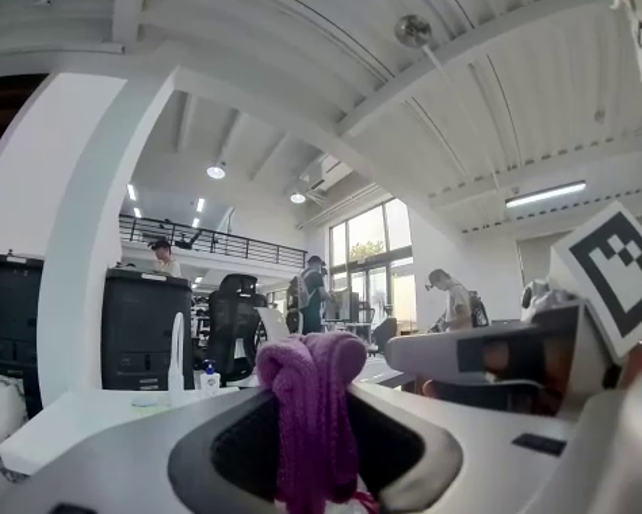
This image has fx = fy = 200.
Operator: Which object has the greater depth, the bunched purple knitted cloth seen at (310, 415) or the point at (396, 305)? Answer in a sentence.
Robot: Of the bunched purple knitted cloth seen at (310, 415) and the point at (396, 305), the one farther from the camera is the point at (396, 305).
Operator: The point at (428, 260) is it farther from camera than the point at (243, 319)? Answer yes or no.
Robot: Yes
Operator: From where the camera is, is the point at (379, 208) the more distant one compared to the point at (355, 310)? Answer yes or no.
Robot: Yes
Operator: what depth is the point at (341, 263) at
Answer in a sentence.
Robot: The point at (341, 263) has a depth from the camera of 6.97 metres.
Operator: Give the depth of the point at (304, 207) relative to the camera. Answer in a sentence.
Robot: The point at (304, 207) sits 7.91 metres from the camera.
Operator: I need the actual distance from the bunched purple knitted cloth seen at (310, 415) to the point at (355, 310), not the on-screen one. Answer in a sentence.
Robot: Measured in 3D, the distance from the bunched purple knitted cloth seen at (310, 415) to the point at (355, 310) is 2.55 metres.
